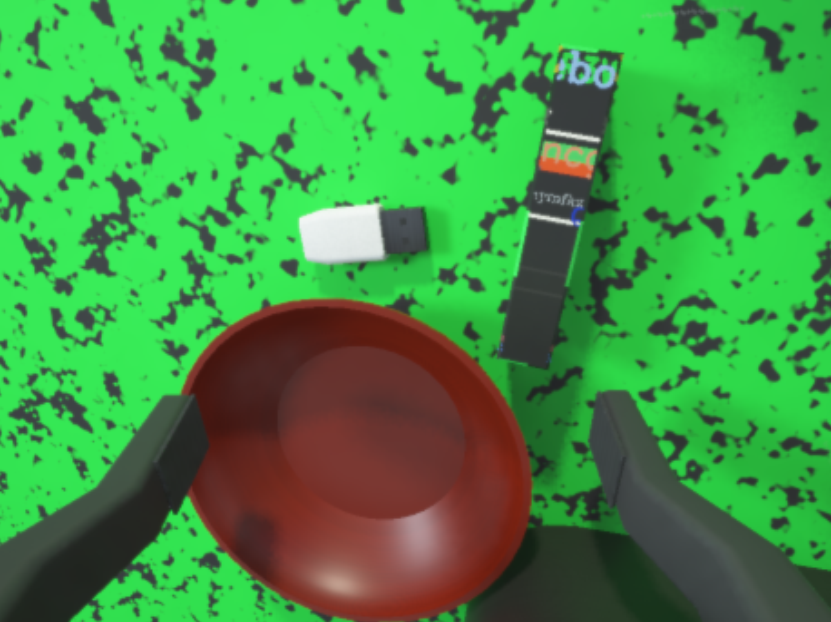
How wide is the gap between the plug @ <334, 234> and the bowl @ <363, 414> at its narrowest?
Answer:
14 millimetres
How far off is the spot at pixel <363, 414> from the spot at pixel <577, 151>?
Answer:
102 millimetres
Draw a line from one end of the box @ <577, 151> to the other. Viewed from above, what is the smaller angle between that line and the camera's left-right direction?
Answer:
82 degrees
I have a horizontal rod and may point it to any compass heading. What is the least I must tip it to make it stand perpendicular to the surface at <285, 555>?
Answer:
37 degrees
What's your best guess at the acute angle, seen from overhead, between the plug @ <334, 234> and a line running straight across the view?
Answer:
8 degrees
